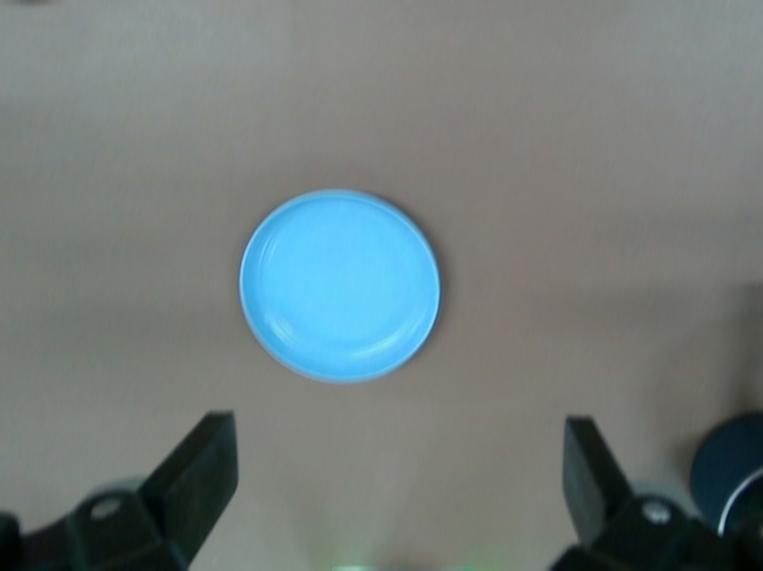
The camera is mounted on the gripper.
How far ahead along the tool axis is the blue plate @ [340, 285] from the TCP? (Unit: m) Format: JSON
{"answer_m": 0.406}

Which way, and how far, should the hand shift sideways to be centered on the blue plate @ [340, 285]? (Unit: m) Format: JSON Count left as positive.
{"left_m": 0.089}

